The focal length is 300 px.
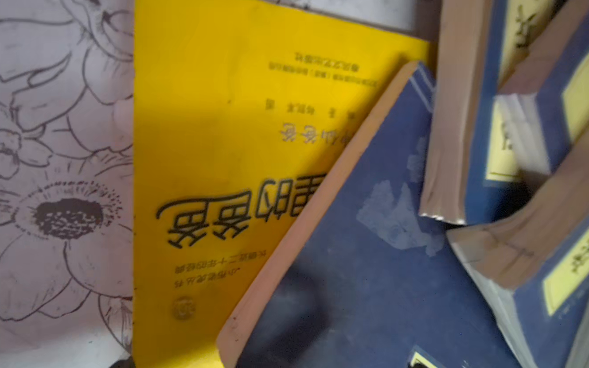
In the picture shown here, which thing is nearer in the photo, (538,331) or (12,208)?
(12,208)

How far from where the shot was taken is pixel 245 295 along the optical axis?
0.375 ft

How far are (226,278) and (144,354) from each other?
0.128 feet

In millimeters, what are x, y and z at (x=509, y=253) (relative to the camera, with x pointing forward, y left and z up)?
(116, -80, -25)

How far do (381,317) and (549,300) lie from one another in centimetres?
6.6

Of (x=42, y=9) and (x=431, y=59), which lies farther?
(x=431, y=59)

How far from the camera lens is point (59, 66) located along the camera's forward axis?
0.102 meters

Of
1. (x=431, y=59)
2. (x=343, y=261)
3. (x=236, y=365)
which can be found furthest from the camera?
(x=431, y=59)

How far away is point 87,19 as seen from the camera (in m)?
0.104

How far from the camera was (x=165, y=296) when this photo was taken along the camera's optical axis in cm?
10.3

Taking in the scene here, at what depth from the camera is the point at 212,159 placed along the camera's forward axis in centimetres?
10.6

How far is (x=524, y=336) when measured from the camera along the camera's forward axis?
12.5 centimetres

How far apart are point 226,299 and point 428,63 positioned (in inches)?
4.89

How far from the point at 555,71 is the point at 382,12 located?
0.068 metres

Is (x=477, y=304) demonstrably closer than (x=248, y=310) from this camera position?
No

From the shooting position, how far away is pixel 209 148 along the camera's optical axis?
0.344 feet

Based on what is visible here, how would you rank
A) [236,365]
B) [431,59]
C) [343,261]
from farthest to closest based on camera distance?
[431,59] → [343,261] → [236,365]

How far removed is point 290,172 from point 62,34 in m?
0.091

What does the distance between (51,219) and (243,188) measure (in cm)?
7.2

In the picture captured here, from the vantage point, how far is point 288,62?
113 millimetres

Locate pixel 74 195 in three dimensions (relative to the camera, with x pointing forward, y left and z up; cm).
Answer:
(10.5, 8.2, -0.4)

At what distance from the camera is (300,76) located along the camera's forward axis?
0.379 ft

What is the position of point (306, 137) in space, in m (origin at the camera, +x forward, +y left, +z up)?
(0.119, -0.004, 0.016)
